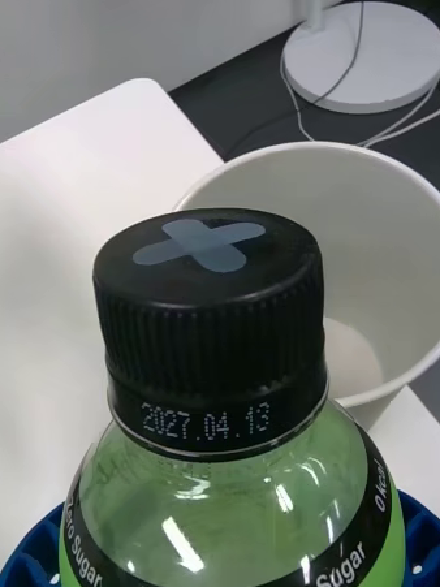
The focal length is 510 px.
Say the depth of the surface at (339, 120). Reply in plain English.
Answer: The z-distance from the camera to the surface at (339, 120) is 1774 mm.
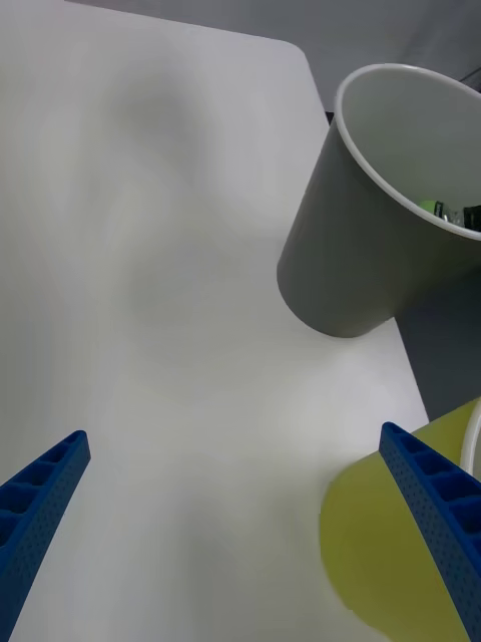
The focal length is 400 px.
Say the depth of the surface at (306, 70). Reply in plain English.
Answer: The z-distance from the camera to the surface at (306, 70) is 755 mm.
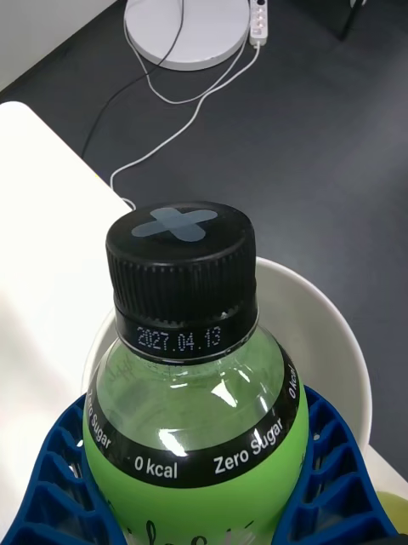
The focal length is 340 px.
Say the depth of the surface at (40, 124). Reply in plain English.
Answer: The z-distance from the camera to the surface at (40, 124) is 565 mm.
